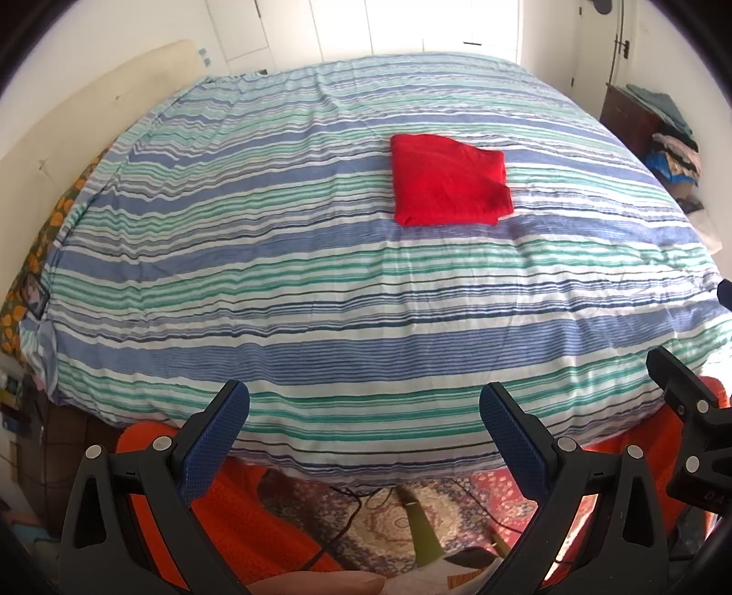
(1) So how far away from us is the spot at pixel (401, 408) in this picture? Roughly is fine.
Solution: About 27 cm.
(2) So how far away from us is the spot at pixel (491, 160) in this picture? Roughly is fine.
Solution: About 44 cm.
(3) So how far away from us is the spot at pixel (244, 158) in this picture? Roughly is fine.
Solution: About 66 cm.
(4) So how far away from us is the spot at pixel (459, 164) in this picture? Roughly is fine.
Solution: About 46 cm.
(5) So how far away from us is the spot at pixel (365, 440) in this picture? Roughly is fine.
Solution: About 26 cm.
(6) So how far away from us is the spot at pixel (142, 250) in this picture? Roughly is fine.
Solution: About 50 cm.
